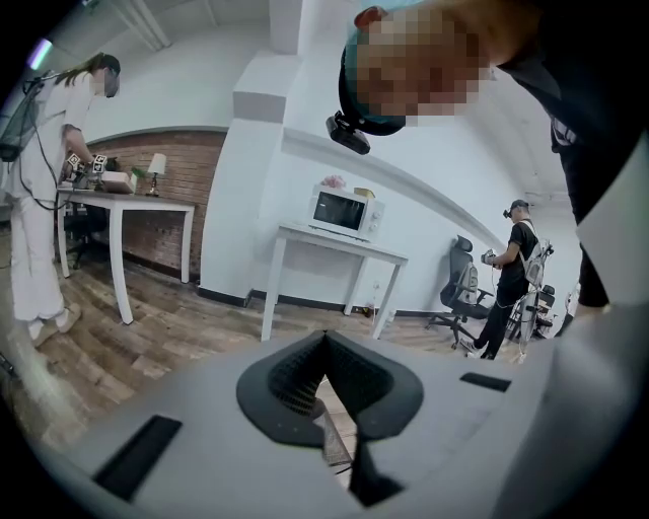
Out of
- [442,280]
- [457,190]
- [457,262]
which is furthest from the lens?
[442,280]

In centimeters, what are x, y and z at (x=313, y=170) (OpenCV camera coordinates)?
(-8.2, -74.8, 120.7)

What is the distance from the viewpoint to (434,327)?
1.574 meters

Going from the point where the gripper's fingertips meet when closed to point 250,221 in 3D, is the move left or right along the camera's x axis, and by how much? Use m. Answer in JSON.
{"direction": "left", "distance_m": 0.544}

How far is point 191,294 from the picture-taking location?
1065mm

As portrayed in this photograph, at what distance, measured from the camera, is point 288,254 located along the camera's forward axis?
1.335m

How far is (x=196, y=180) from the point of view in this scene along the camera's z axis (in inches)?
41.59

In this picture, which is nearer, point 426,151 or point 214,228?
point 214,228

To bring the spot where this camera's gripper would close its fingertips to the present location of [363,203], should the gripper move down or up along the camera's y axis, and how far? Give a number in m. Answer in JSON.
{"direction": "up", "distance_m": 0.369}

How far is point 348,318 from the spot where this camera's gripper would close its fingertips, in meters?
1.472

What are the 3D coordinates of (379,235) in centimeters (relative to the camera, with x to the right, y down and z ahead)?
(55.1, -21.7, 144.0)

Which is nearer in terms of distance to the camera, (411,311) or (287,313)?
(287,313)

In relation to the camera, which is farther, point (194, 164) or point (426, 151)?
point (426, 151)

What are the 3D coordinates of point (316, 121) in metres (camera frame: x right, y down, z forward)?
(-0.053, -1.098, 0.985)

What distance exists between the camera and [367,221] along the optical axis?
0.855 metres

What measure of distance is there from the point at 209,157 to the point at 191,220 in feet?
1.930

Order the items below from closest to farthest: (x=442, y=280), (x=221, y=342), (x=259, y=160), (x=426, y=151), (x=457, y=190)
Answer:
(x=221, y=342)
(x=259, y=160)
(x=426, y=151)
(x=457, y=190)
(x=442, y=280)

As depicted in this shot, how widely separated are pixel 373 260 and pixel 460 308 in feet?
3.794

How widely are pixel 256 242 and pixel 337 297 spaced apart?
36.59 inches

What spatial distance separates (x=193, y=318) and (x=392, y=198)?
77.44 inches

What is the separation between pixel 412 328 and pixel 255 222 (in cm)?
187.4

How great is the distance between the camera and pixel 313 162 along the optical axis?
119.1 cm

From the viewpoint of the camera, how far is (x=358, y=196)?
833 millimetres

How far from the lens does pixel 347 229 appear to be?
2.875 feet

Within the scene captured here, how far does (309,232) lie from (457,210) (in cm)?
197.6

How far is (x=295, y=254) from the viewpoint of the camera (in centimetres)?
134.5

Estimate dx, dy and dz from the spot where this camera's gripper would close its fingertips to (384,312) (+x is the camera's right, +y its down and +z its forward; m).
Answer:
(0.409, 0.321, 0.856)
